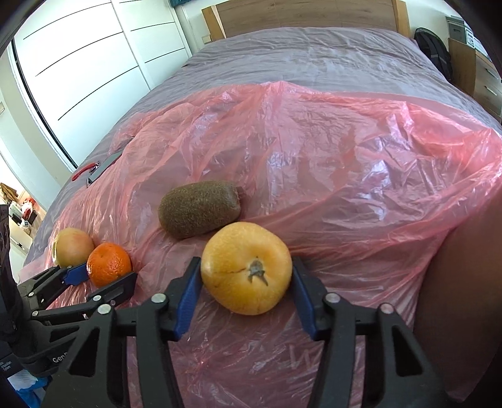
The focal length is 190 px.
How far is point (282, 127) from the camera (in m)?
0.173
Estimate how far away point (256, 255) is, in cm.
9.5
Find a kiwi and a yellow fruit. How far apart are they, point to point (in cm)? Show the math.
Kiwi: pixel (200, 208), depth ≈ 13.8 cm
Yellow fruit: pixel (246, 270), depth ≈ 9.1 cm
Difference in the image plane ≈ 4.4 cm
Depth difference = 13.8 − 9.1 = 4.7 cm
Total distance = √(difference in the image plane² + depth difference²) = √(4.4² + 4.7²) = 6.4 cm
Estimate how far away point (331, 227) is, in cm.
11.1
